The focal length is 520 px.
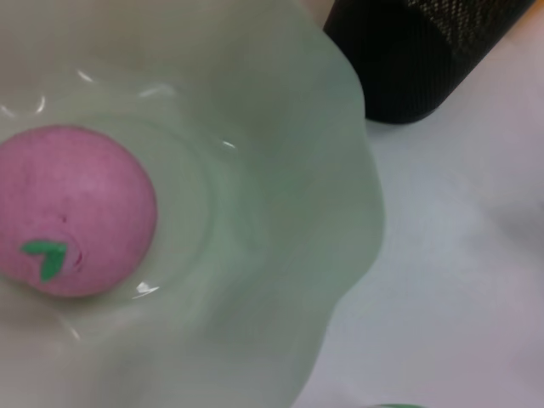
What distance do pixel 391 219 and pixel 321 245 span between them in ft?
0.227

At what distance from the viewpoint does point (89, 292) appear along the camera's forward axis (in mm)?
199

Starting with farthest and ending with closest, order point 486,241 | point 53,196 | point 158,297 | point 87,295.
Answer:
point 486,241 > point 158,297 > point 87,295 > point 53,196

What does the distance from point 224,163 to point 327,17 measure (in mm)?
100

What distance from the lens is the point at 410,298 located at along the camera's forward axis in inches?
9.94

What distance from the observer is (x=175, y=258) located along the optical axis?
0.775 feet

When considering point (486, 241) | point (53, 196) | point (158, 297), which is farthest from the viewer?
point (486, 241)

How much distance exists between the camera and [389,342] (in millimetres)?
243

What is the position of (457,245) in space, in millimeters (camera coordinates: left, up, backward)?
(-98, -20, -267)

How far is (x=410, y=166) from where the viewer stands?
0.915 feet

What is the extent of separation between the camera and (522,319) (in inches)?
10.22

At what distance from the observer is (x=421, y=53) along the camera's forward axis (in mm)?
236

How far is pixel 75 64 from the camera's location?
0.250 metres

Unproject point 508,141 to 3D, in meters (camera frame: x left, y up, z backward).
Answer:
(-0.137, 0.037, -0.297)

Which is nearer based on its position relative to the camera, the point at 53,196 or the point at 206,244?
the point at 53,196

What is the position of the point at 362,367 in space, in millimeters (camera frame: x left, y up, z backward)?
(-44, -74, -237)

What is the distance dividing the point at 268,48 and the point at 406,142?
96mm

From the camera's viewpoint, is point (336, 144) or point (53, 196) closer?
point (53, 196)

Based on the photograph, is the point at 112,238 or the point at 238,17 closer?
the point at 112,238

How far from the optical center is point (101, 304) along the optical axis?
8.78 inches

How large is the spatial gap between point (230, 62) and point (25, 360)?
15.7cm

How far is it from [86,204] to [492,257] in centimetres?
20.1

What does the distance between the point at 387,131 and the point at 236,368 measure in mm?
156
